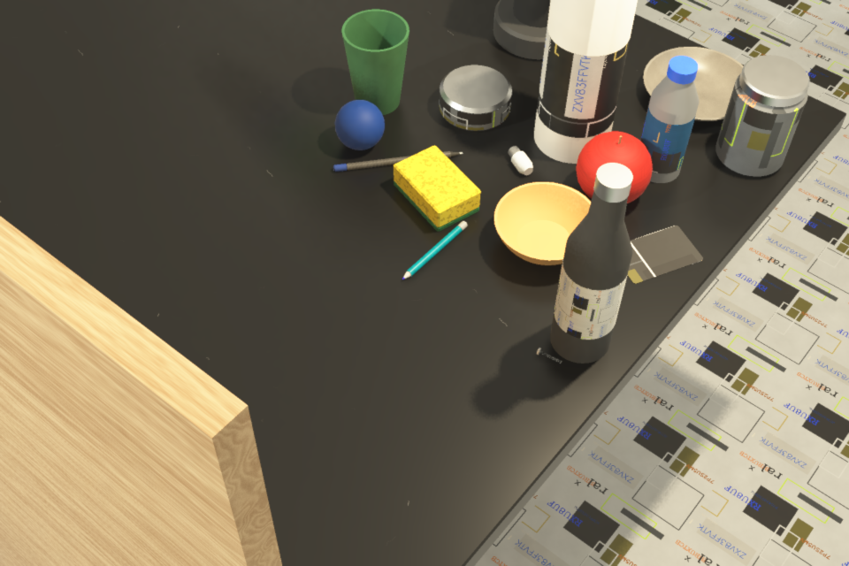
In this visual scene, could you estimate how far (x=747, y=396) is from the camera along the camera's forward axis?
200.0cm

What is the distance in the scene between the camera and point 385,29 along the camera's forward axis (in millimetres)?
1248

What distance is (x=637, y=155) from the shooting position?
44.79 inches

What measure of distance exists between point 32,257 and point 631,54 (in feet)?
3.313

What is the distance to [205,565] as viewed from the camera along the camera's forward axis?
58.3 centimetres

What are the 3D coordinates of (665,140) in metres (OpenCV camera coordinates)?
(0.261, -0.154, 1.160)

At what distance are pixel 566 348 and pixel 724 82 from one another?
467 millimetres

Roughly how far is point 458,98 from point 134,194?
1.255 feet

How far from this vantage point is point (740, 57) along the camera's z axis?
2.618m

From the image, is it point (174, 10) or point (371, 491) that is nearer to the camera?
point (371, 491)

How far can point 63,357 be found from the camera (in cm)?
50.5

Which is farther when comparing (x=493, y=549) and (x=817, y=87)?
(x=817, y=87)

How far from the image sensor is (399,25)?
123.1 centimetres

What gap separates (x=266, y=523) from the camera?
514mm

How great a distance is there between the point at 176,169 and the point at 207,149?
45 mm

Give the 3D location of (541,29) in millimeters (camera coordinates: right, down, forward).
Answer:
(145, -313, 1325)

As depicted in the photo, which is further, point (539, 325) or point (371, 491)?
point (539, 325)
